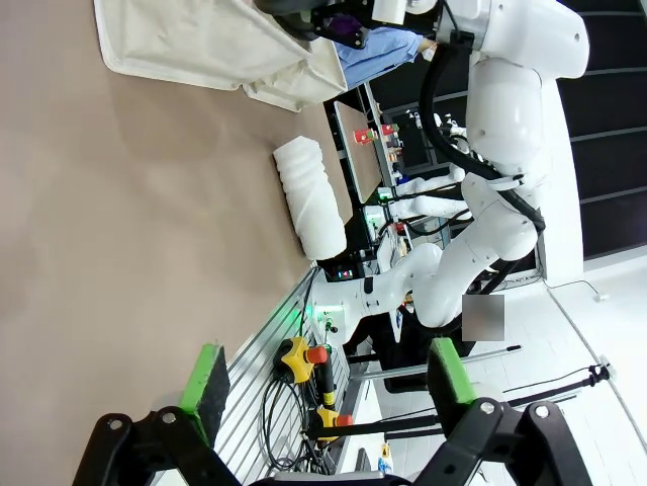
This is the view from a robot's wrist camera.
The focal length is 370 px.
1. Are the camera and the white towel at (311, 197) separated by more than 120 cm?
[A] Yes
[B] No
B
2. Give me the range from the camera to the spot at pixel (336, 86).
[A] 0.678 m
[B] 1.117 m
A
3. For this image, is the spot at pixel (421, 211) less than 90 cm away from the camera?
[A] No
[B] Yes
A
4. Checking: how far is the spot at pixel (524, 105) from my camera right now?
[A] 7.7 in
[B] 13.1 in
B
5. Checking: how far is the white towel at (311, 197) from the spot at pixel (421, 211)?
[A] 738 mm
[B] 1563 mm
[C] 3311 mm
B
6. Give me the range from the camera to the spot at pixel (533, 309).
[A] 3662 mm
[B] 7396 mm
A
